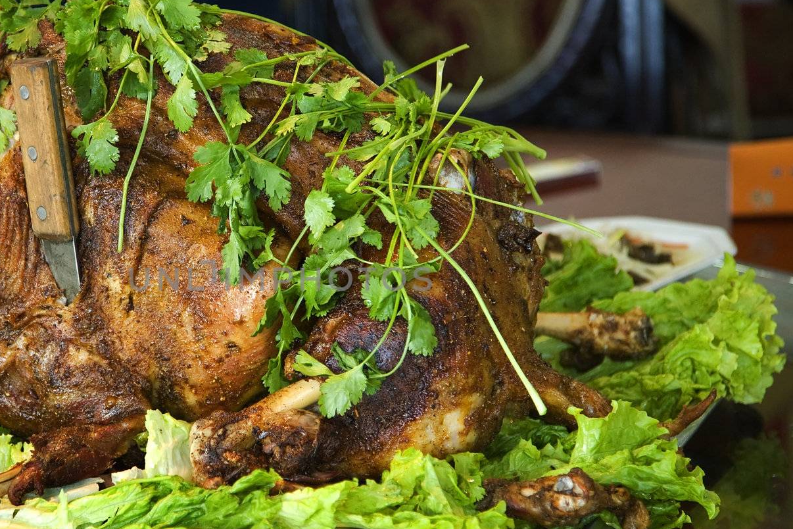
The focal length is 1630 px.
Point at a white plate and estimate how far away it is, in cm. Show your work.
Location: (660, 233)
Edge pixels: (540, 224), (734, 252)
Span in pixels = sqrt((734 - 540)^2 + (252 - 224)^2) = 196 px
Physical span ≈ 17.5 cm
Distance from the camera = focal length * physical span / span in pixels = 1630 * 17.5 / 196 = 145.5 cm
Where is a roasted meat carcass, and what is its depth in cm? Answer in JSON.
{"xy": [212, 317], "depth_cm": 101.5}
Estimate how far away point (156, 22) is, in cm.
102.6
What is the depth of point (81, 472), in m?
1.019
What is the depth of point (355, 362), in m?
0.968
